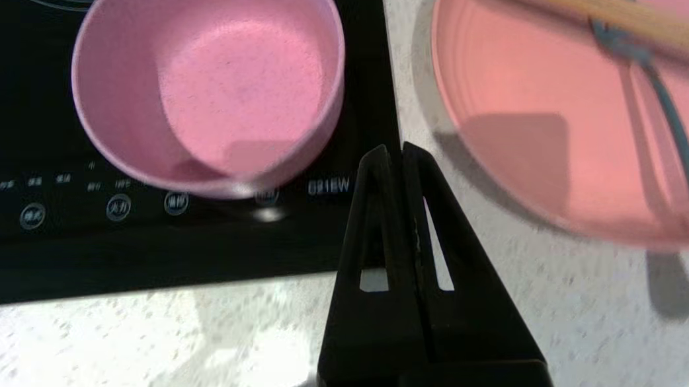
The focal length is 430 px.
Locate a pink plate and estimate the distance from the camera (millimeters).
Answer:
[531,123], 205 millimeters

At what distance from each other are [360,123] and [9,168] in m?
0.190

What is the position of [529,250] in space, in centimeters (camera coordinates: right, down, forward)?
(8.8, 2.7, 20.4)

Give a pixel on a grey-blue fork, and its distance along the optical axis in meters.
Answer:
(683, 156), 0.189 meters

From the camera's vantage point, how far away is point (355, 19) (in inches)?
9.24

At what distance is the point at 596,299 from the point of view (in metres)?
0.198

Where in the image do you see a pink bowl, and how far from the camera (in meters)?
[213, 64], 0.233 meters

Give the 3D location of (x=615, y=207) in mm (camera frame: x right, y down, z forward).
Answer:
(124, 6, 192)

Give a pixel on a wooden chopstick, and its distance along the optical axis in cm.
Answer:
[597,4], 19.6 cm

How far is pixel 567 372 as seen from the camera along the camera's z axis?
0.192 m

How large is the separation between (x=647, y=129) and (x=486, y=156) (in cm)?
8.4

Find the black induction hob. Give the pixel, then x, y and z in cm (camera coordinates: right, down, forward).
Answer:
(1, 103), at (-19.3, -5.1, 24.5)

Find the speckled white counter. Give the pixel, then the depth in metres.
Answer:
(135, 335), 0.207 metres

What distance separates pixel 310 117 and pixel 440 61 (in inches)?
2.73

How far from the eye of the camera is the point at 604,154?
0.200 m

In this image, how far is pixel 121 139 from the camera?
7.70 inches

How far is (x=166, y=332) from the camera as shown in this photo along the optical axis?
20.6 cm

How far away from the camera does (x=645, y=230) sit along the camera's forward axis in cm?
18.7

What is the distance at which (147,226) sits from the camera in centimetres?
21.7

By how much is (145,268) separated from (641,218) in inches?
9.20
